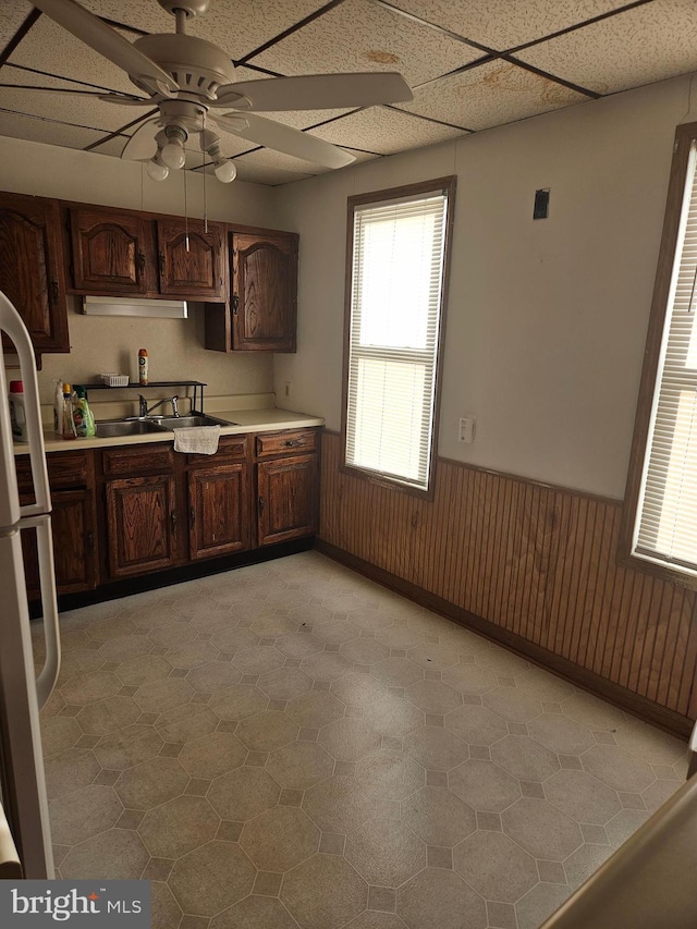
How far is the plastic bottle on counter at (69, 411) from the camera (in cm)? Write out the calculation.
Edge pixels: (64, 383), (69, 439)
Physical size ≈ 31.2 cm
Apparent size = √((69 − 64)² + (439 − 383)²) = 56 px
Focal length ≈ 610 px
Depth = focal length × physical size / apparent size = 610 × 31.2 / 56 = 339.9 cm
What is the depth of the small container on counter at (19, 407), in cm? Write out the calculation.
Edge pixels: (14, 379), (20, 441)
Physical size ≈ 32.7 cm
Apparent size = √((20 − 14)² + (441 − 379)²) = 62 px
Depth = focal length × physical size / apparent size = 610 × 32.7 / 62 = 321.7 cm
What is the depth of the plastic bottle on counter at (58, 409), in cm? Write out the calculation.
Edge pixels: (59, 381), (57, 435)
Physical size ≈ 30.5 cm
Apparent size = √((59 − 57)² + (435 − 381)²) = 54 px
Depth = focal length × physical size / apparent size = 610 × 30.5 / 54 = 344.5 cm
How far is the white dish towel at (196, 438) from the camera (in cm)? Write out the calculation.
Edge pixels: (173, 440), (219, 440)
Physical size ≈ 27.4 cm
Apparent size = 219 − 173 = 46 px
Depth = focal length × physical size / apparent size = 610 × 27.4 / 46 = 363.3 cm
